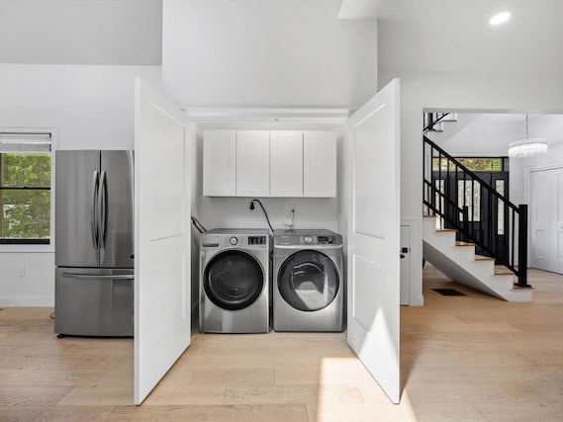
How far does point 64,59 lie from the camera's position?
12.0 ft

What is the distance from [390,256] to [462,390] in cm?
99

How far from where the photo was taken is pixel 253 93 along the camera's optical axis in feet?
10.2

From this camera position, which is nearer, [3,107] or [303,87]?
[303,87]

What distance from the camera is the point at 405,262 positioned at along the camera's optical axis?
3967mm

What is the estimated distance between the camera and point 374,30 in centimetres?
313

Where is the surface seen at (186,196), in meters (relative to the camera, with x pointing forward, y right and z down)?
(2.70, -0.77, -0.12)

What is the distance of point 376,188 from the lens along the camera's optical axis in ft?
7.49

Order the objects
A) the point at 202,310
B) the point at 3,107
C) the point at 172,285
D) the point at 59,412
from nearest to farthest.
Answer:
the point at 59,412 < the point at 172,285 < the point at 202,310 < the point at 3,107

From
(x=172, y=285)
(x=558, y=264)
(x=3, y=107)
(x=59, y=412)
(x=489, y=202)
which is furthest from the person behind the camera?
(x=558, y=264)

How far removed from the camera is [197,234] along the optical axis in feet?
11.9

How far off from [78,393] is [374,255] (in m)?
2.07

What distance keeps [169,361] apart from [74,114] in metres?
3.01

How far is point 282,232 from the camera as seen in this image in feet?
11.2

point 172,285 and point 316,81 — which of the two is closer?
point 172,285

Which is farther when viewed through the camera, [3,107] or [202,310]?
[3,107]

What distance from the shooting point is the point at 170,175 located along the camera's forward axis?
236 cm

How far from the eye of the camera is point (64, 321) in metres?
2.91

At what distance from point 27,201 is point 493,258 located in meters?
5.90

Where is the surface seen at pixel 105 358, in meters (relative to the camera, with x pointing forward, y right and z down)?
(2.53, -1.35, 1.13)

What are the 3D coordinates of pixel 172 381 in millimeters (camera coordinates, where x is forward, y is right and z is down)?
(2191, -720, 1131)

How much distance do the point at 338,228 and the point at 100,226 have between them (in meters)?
2.40

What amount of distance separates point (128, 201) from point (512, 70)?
447 cm
